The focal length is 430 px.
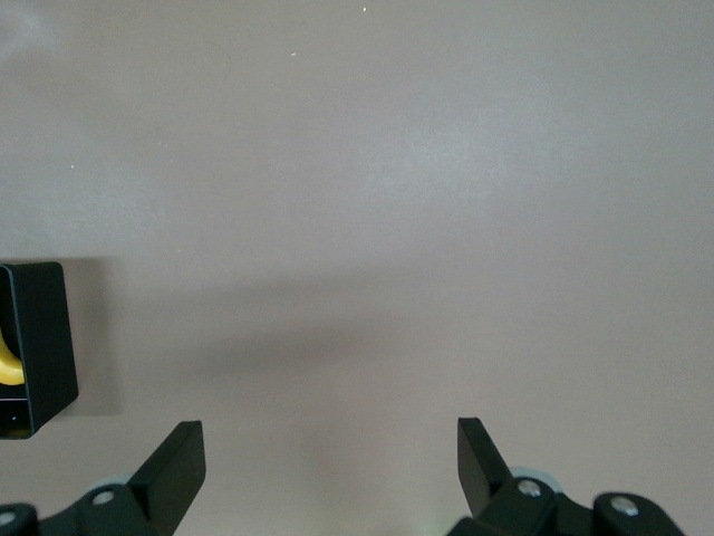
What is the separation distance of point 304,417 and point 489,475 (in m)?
0.585

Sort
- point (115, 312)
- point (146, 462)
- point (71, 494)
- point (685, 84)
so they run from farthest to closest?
1. point (71, 494)
2. point (115, 312)
3. point (685, 84)
4. point (146, 462)

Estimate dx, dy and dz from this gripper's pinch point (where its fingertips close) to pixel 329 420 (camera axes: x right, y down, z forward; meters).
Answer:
(-0.035, 0.170, 0.495)

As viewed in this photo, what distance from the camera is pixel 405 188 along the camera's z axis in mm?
605

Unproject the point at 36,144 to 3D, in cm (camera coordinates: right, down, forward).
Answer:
(-47.6, -18.4, 62.9)

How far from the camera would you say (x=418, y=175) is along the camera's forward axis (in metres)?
0.601

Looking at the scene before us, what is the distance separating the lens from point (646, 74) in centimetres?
56.4

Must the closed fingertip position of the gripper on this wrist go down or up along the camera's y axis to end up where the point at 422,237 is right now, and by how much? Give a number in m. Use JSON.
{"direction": "up", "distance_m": 0.106}

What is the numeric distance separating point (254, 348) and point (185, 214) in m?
0.223

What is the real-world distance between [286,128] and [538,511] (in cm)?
58.4

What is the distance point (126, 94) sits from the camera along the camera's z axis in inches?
24.04

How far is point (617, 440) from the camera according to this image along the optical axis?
63.4 cm

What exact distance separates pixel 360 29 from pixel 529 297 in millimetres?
437

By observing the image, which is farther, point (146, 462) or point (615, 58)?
point (615, 58)

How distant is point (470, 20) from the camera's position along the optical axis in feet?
1.867

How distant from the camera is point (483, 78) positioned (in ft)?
1.896

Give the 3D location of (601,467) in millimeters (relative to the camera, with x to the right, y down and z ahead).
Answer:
(363, 296, 641)

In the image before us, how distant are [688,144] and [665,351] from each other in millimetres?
287

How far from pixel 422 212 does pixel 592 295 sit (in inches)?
10.59

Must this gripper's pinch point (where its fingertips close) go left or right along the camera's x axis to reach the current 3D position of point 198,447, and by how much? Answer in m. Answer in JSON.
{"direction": "left", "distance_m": 0.047}

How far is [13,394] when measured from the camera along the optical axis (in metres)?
0.619

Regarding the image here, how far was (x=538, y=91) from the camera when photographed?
576 mm

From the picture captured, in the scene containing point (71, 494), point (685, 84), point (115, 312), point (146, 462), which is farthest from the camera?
point (71, 494)

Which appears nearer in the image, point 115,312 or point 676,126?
point 676,126

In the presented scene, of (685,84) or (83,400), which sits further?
(83,400)

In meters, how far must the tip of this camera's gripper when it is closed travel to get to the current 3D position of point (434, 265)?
0.472

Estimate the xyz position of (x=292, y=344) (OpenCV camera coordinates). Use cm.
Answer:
(-10.0, 11.2, 64.6)
